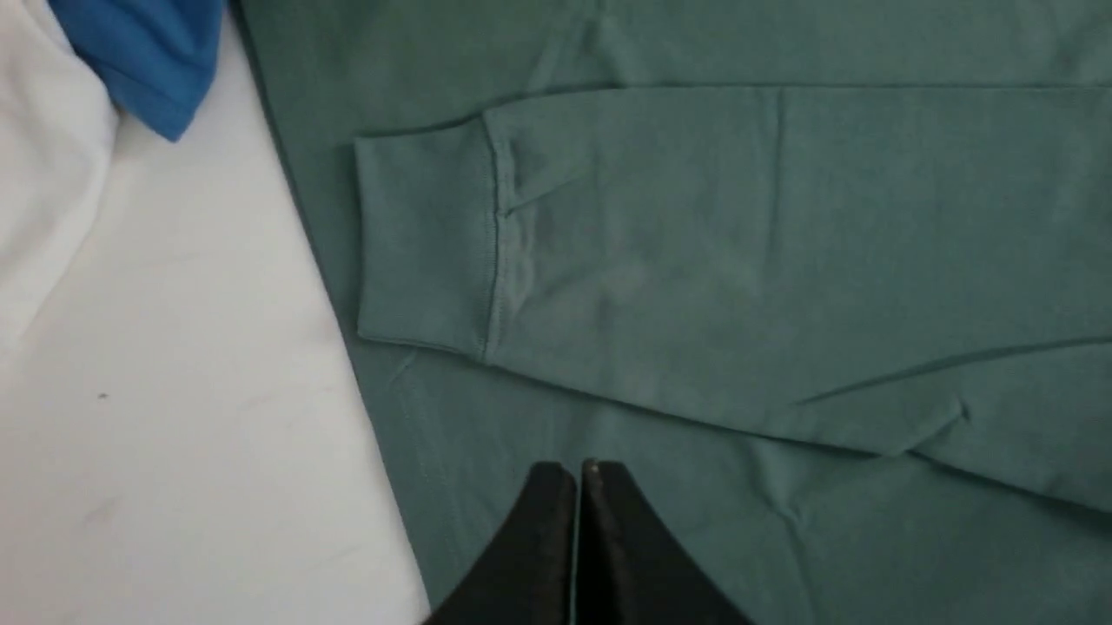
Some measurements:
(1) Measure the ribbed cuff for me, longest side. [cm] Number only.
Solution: 8.6
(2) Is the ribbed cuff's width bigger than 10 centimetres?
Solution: no
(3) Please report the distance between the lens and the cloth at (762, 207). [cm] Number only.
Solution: 31.0
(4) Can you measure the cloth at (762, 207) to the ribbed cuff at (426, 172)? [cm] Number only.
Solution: 13.5
